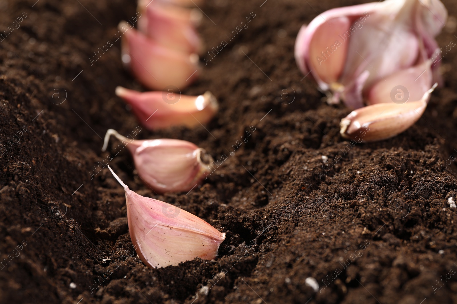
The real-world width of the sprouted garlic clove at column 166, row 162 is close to seventeen millimetres.
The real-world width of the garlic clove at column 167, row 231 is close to eighteen millimetres.
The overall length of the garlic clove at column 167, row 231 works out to thirty-eight millimetres.
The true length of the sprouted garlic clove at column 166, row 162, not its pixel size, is thirty-four millimetres.
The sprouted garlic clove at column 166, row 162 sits one hundred forty-eight millimetres from the camera.
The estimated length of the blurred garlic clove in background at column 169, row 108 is thirty-six millimetres.
